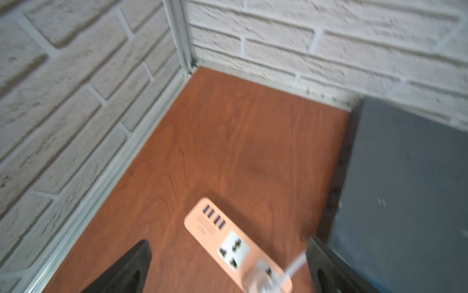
[INFO] jaws-to-power strip translation: Left by 0 mm, then down by 120 mm, then forward by 82 mm.
